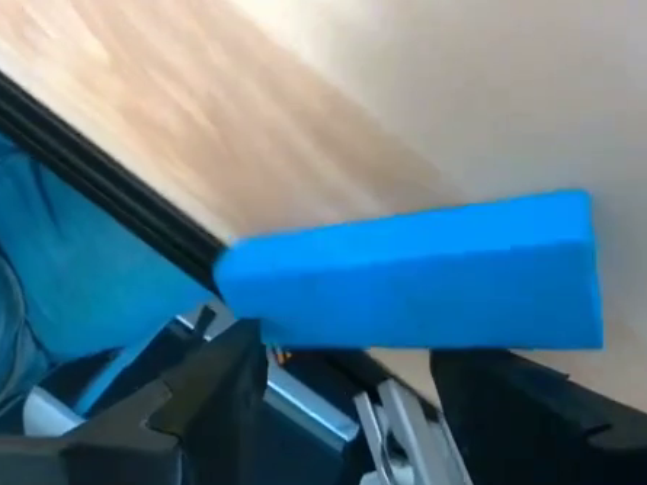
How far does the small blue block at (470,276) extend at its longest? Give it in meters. 0.072
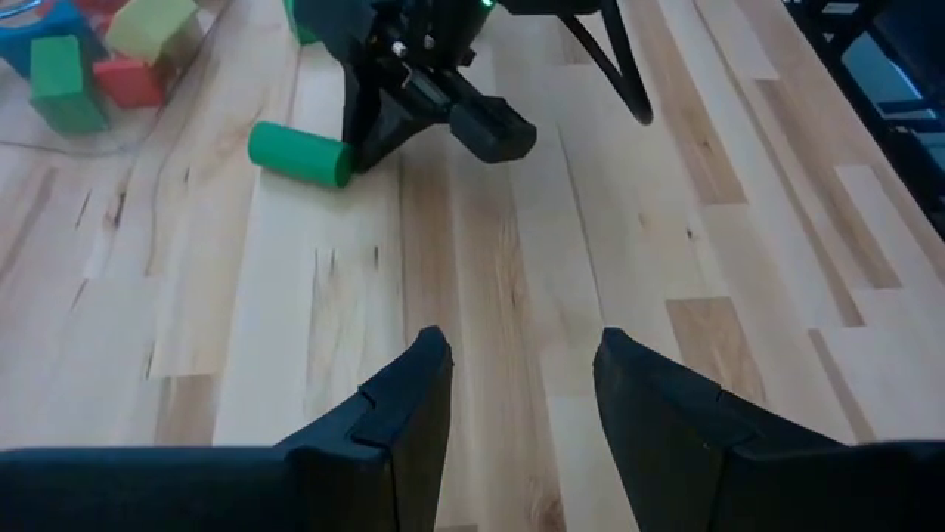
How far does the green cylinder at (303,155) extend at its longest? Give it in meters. 0.068
